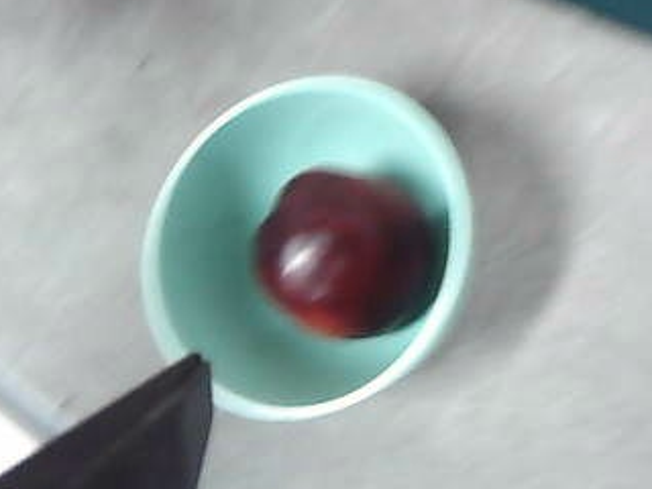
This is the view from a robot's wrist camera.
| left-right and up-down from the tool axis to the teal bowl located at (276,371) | Left by 2.5 inches / down by 4.4 inches. |
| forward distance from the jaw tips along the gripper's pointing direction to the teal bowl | 6.6 inches. |
